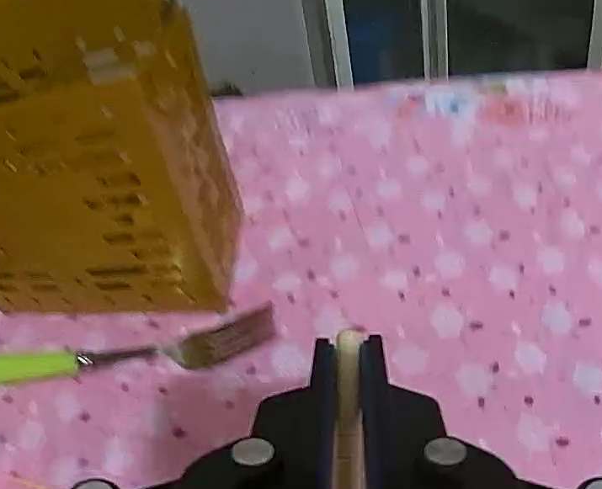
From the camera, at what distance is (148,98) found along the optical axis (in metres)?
0.175

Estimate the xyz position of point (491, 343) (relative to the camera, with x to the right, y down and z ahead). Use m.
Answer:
(0.082, 0.044, 0.212)

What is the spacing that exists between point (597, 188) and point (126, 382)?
0.273 meters

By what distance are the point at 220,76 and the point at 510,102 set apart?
0.966m

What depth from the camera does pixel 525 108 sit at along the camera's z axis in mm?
323

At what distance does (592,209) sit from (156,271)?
0.230m

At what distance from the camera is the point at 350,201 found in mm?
289

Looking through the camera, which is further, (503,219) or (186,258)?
(503,219)

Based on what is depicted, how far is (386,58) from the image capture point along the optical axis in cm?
131.7

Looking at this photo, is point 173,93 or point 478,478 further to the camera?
point 173,93

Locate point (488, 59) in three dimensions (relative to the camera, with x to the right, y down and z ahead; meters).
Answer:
(0.473, -0.470, 1.199)

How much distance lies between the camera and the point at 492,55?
1180mm

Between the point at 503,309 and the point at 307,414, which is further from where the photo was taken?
the point at 503,309

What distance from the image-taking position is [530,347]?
0.680 ft

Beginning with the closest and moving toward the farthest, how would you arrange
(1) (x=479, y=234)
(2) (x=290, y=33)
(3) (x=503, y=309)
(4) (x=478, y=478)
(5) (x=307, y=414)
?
(4) (x=478, y=478), (5) (x=307, y=414), (3) (x=503, y=309), (1) (x=479, y=234), (2) (x=290, y=33)

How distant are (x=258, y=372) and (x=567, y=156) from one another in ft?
0.727

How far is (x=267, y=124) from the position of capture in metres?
0.353

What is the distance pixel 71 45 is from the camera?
0.231 meters

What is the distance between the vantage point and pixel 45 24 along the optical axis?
8.74 inches

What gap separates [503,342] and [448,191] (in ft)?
0.335

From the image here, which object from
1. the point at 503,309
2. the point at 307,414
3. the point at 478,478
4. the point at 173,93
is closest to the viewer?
the point at 478,478

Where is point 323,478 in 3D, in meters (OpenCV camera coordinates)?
(0.003, 0.037, 0.075)

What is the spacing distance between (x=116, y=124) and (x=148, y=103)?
15mm
